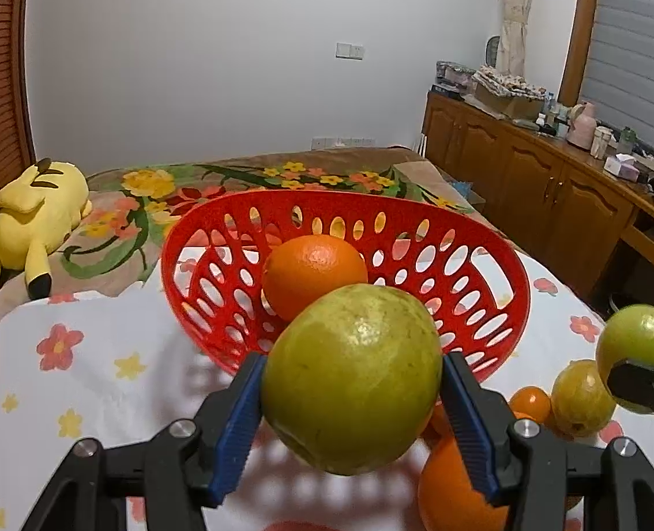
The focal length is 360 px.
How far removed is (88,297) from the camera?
1.373 feet

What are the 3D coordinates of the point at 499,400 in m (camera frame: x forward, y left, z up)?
(0.083, -0.047, -0.037)

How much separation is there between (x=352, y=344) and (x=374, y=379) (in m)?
0.01

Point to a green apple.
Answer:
[643, 345]

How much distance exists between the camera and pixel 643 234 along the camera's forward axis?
0.91 meters

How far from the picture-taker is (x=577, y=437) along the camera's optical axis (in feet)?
0.71

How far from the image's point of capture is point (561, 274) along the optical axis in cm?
133.9

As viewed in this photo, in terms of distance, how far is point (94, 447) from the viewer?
65 mm

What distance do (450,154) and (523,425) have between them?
7.167 ft

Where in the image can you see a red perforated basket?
(221, 253)

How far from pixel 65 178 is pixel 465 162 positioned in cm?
193.5

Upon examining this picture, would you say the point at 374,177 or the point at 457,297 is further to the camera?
the point at 374,177

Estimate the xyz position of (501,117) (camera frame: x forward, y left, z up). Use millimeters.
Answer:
(1552, -885, 768)

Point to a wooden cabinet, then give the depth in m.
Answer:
(563, 189), 1.261 m

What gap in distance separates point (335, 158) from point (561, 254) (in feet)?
3.54

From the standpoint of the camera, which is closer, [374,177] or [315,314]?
[315,314]

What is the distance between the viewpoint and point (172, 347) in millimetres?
273

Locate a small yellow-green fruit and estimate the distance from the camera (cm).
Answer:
[581,397], 19.9 cm

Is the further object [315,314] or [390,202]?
[390,202]

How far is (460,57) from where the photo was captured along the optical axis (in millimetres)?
1984

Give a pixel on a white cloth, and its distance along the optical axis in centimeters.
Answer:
(89,403), 21.4 centimeters

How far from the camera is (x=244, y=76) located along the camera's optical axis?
1.75 meters

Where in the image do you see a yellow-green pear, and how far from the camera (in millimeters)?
(350, 378), 87 millimeters
